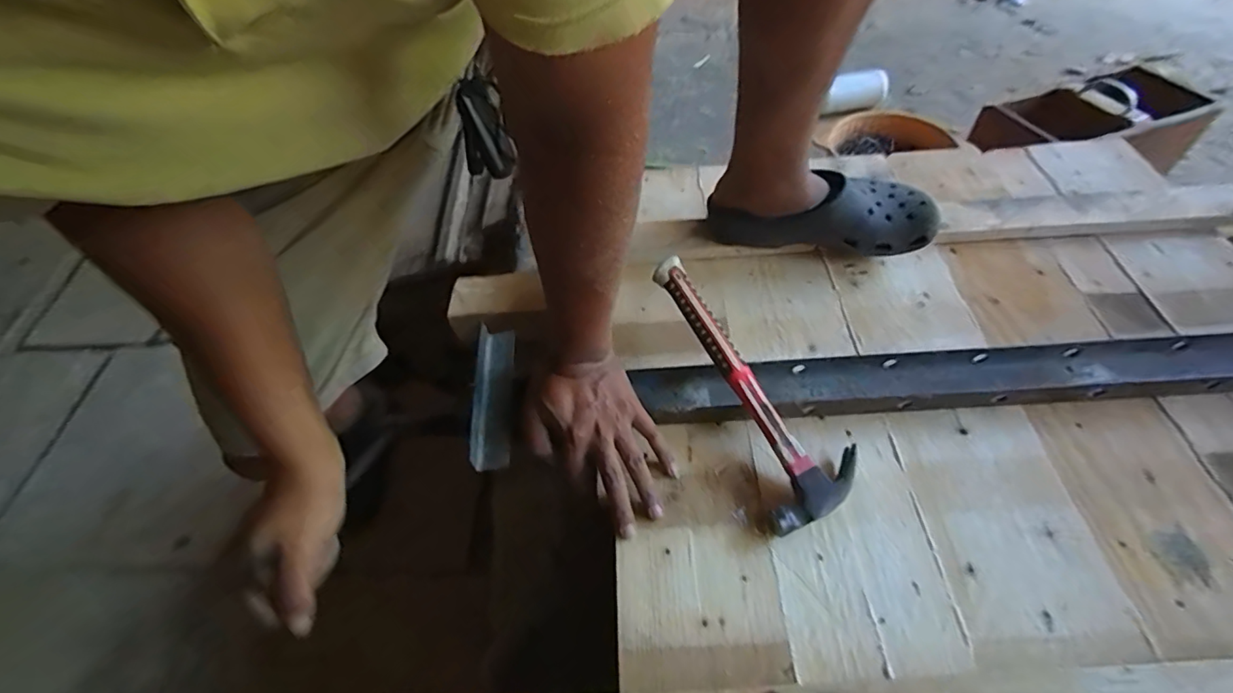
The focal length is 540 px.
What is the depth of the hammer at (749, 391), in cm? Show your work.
Opposite edges: (673, 256), (801, 528)
Physical size across the view ≈ 28.0 cm
Apparent size = √((801 − 673)² + (528 − 256)²) = 301 px
Depth = focal length × physical size ÷ apparent size = 540 × 28.0 ÷ 301 = 50.2 cm
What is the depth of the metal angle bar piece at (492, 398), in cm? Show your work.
Opposite edges: (496, 333), (488, 471)
Physical size across the view ≈ 13.5 cm
Apparent size = √((496 − 488)² + (471 − 333)²) = 138 px
Depth = focal length × physical size ÷ apparent size = 540 × 13.5 ÷ 138 = 52.8 cm
